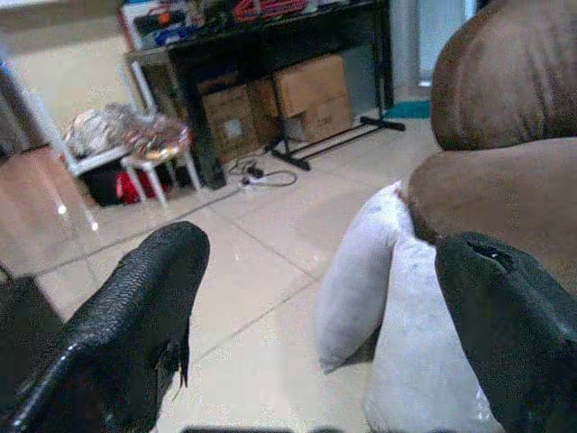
From the lens, the spot at pixel 132,284 is about sixty-seven millimetres away.
The distance of the spot at pixel 427,379 from the spot at pixel 478,254 is about five hundred twenty-four millimetres.
Seen from the camera, of the spot at pixel 486,276 and the spot at pixel 358,377 the further one is the spot at pixel 358,377.
Relative to the camera, the spot at pixel 478,254 sits at a depth of eighty-one millimetres.
The z-distance from the camera to the spot at pixel 453,58 is eight hundred two millimetres.
Of the pair the spot at pixel 343,256 and the spot at pixel 427,379, the one farther out is the spot at pixel 343,256.
